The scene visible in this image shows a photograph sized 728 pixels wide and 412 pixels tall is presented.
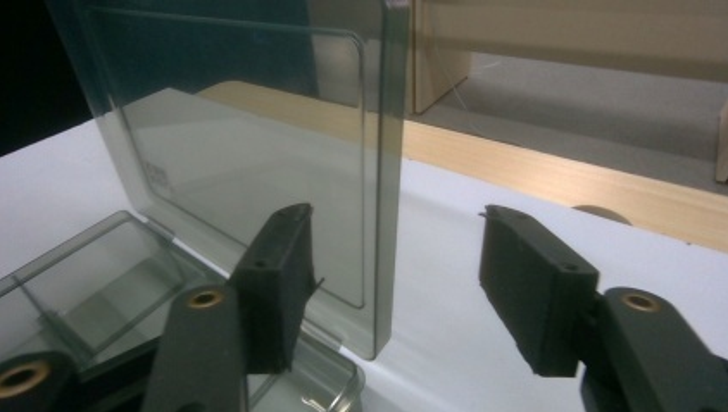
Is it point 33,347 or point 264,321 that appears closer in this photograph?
point 264,321

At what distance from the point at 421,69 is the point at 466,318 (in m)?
1.591

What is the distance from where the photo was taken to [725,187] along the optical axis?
1203mm

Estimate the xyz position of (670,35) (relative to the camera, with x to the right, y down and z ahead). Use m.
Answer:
(0.911, -0.508, 1.112)

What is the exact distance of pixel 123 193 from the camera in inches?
12.93

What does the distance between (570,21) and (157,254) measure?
143.7 cm

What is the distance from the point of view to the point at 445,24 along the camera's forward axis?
4.880 ft

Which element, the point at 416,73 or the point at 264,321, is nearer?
the point at 264,321

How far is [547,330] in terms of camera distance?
77mm

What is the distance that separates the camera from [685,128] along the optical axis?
1.489 meters

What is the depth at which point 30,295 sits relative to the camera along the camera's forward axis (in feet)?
0.697

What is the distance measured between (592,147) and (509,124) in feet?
1.101

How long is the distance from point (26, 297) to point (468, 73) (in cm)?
212.3

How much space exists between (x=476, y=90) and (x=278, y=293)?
202.8cm

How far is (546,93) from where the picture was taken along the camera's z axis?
5.987ft

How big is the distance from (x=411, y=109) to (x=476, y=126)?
1.038 feet

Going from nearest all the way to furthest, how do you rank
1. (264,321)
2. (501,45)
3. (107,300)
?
(264,321) → (107,300) → (501,45)

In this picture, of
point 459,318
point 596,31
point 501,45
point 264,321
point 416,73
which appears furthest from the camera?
point 416,73

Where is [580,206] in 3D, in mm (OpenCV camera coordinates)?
(170, 0, 293)

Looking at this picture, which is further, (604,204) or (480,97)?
(480,97)

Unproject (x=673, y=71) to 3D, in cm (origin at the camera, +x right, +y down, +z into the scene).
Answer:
(95.8, -41.7, 115.5)

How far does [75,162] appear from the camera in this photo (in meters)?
0.378

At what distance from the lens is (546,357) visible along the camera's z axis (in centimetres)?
7.8
